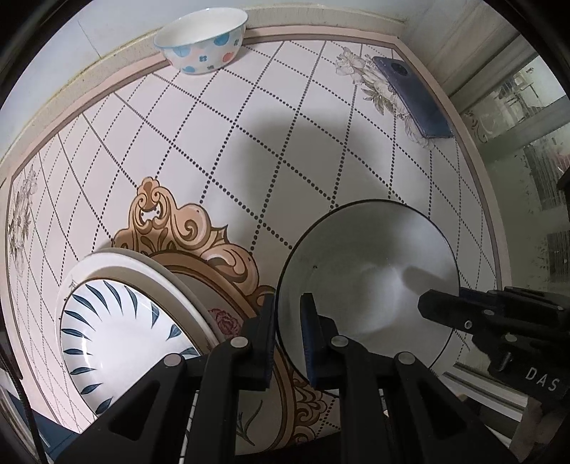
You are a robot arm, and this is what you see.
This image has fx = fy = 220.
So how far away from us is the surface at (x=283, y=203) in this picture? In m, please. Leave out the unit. 0.194
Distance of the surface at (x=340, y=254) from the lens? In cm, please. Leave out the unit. 16.6
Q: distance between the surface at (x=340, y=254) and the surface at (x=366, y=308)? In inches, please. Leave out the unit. 2.0
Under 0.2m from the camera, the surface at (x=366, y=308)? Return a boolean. True
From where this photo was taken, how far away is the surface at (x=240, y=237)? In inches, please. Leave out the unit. 7.3
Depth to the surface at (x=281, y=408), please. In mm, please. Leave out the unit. 172
